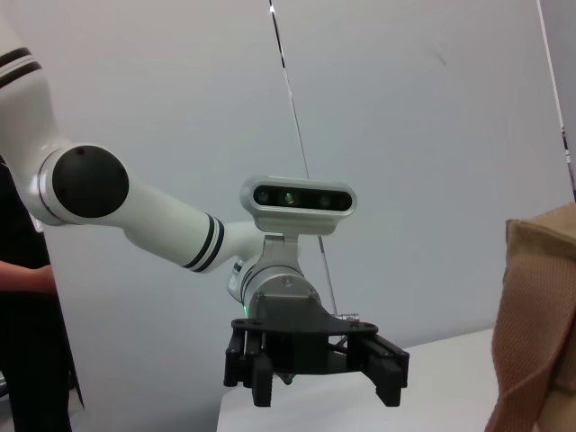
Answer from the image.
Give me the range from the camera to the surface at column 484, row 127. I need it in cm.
83.4
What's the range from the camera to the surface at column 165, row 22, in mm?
809
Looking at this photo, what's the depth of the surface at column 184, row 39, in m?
0.811
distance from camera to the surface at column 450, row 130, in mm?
833
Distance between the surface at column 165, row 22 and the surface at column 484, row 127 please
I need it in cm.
50.3
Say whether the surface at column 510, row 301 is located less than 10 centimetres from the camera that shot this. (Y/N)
N.
